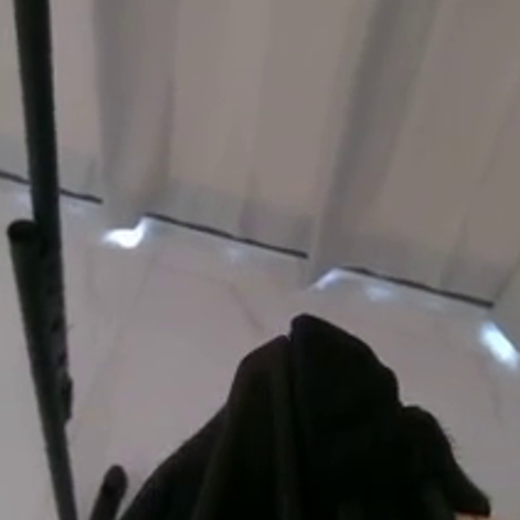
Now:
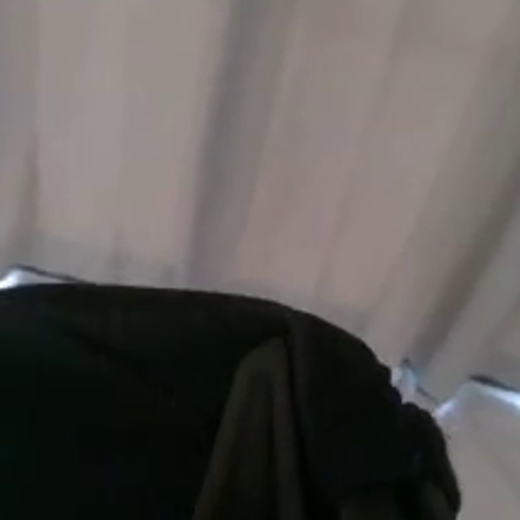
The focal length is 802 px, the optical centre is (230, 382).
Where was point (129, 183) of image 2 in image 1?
[266, 131]
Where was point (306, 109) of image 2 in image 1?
[462, 52]
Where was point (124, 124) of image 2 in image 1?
[265, 69]
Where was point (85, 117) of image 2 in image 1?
[224, 62]
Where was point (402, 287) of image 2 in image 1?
out of view
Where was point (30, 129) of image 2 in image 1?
[168, 75]
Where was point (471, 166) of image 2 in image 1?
out of view
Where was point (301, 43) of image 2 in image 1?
out of view
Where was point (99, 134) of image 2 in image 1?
[239, 80]
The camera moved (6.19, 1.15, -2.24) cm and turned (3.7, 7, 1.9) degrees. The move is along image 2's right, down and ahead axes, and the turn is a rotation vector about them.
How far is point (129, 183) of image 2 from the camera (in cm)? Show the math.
In image 1: (266, 131)
Lens distortion: small
With the camera's turn undone = (266, 131) rotated by (-3.7, -7, -1.9) degrees = (161, 187)
Disparity in x = 161 - 129 = 32 px
Pixels from centre = 161 - 230 = -69 px
Depth = (focal length · move right - pixels from centre · move ahead) / disparity = (802 · 6.19 - (-69) · (-2.24)) / 32 = (4964.38 - 154.56) / 32 = 4809.82 / 32 = 150.3 cm
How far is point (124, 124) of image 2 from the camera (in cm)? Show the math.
In image 1: (265, 69)
Lens distortion: small
With the camera's turn undone = (265, 69) rotated by (-3.7, -7, -1.9) degrees = (158, 127)
Disparity in x = 158 - 124 = 34 px
Pixels from centre = 158 - 230 = -72 px
Depth = (focal length · move right - pixels from centre · move ahead) / disparity = (802 · 6.19 - (-72) · (-2.24)) / 34 = (4964.38 - 161.28) / 34 = 4803.1 / 34 = 141.3 cm
